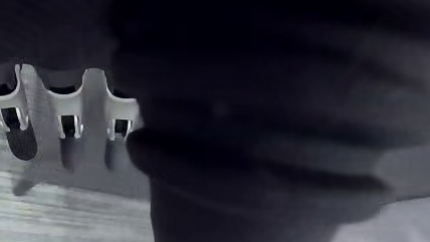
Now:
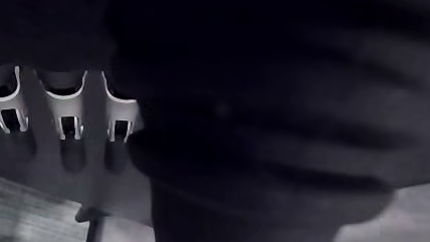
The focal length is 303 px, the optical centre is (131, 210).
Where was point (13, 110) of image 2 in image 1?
on the gripper
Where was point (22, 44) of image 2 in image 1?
on the gripper
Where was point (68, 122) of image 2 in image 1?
on the gripper
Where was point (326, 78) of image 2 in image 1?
on the gripper
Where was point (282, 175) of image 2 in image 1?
on the gripper
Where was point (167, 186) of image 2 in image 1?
on the gripper
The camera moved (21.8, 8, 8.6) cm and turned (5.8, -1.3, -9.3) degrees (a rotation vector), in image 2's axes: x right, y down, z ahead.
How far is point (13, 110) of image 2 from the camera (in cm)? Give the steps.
Match in image 1: it moves with the camera, so can't triangulate
Estimated depth ≈ 11.8 cm
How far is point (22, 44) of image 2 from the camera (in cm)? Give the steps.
Match in image 1: it moves with the camera, so can't triangulate
Estimated depth ≈ 6.6 cm
